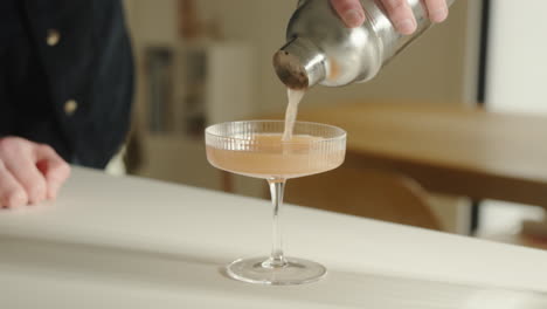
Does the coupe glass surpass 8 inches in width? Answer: no
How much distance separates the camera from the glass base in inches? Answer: Roughly 42.8 inches from the viewpoint.
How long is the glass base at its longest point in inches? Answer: Approximately 3.2 inches.
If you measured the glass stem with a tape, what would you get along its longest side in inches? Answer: close to 2.8 inches
